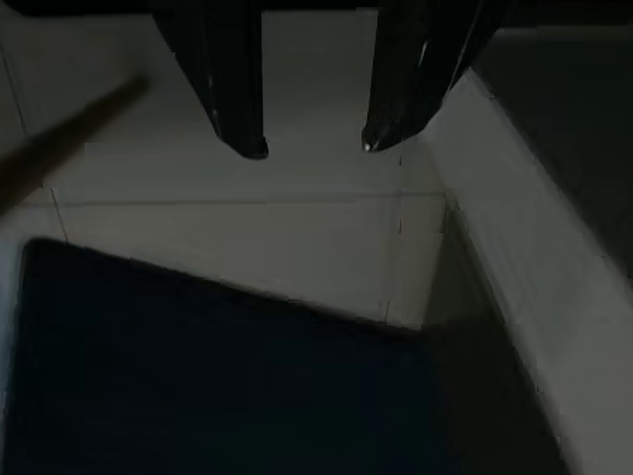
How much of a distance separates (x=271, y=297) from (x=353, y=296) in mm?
141

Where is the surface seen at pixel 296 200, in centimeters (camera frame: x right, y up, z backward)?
(-3.2, 5.9, -86.3)

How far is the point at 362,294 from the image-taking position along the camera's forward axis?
97.2cm

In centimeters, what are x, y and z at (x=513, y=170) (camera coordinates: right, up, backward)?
(17.8, 6.2, -52.2)

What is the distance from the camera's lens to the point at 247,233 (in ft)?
2.930

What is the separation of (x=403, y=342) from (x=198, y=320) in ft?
1.218

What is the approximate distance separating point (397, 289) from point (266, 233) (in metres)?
0.247

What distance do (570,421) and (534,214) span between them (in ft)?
0.569

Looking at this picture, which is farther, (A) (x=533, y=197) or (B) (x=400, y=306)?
(B) (x=400, y=306)

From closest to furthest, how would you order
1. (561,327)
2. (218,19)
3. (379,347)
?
1. (218,19)
2. (561,327)
3. (379,347)

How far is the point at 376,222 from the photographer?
2.935 feet

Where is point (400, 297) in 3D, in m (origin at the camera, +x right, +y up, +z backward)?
(0.142, -0.101, -0.977)

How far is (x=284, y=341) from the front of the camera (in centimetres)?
101.6

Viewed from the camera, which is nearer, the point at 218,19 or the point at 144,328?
the point at 218,19

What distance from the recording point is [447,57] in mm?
79

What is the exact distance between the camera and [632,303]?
14.36 inches

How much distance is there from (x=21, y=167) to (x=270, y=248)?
0.482 m

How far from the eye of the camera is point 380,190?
33.97 inches

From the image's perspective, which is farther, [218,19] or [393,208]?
[393,208]

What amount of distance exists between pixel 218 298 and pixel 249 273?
2.92 inches

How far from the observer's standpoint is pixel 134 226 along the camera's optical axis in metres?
0.871

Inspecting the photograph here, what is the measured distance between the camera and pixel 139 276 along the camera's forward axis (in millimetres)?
916

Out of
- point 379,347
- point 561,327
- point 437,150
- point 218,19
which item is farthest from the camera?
point 379,347
